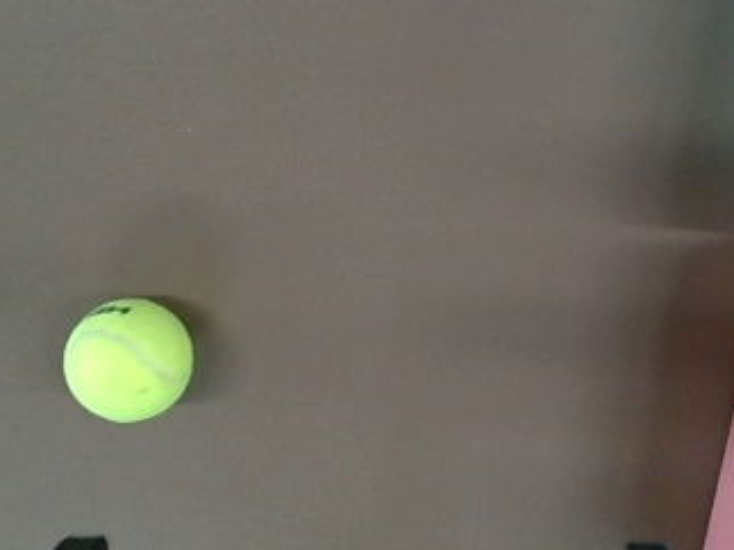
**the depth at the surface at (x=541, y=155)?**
0.472 m

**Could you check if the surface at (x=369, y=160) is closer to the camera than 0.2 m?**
no

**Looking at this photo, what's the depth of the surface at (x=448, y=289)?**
0.504 m

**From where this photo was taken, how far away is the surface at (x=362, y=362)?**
0.524 m

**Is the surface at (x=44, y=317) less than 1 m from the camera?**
yes

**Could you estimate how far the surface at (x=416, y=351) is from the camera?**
0.519 m

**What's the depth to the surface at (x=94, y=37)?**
0.464 m

